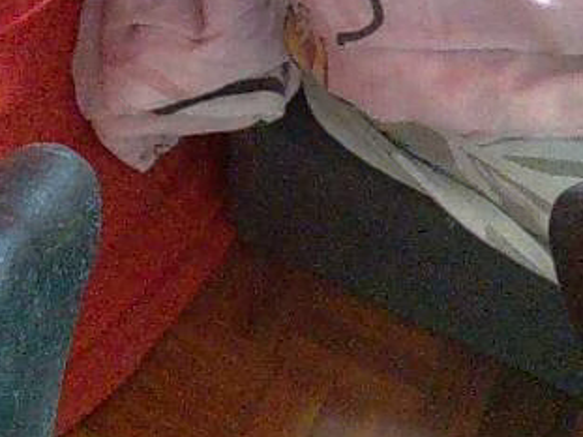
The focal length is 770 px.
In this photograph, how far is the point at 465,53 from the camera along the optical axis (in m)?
0.33

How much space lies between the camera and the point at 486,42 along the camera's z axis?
1.040 feet

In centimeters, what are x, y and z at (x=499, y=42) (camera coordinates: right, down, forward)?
(8.7, -7.4, 31.4)

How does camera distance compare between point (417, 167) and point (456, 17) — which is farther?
point (417, 167)

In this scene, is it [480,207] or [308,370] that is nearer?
[480,207]

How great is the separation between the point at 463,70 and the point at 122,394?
0.43 metres

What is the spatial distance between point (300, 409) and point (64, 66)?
1.154 feet

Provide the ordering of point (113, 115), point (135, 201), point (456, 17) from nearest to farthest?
point (456, 17), point (113, 115), point (135, 201)

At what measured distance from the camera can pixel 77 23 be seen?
440 mm

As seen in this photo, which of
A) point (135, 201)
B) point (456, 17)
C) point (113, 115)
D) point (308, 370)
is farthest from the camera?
point (308, 370)

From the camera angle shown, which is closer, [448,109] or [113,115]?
[448,109]

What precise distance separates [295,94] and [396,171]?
0.261 feet

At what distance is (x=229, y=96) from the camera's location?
441mm

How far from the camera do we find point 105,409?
24.81 inches

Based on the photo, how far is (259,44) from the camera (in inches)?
16.67

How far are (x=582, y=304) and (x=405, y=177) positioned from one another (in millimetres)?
367

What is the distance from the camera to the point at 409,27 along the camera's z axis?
1.086ft

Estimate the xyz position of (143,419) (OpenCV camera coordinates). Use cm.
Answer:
(-12.3, 16.4, 63.0)

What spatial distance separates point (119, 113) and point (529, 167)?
232 millimetres

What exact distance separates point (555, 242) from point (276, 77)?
1.165ft

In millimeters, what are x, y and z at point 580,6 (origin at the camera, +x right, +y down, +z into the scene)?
(111, -82, 287)

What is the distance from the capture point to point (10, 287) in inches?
2.75

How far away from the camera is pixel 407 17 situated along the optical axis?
329 mm
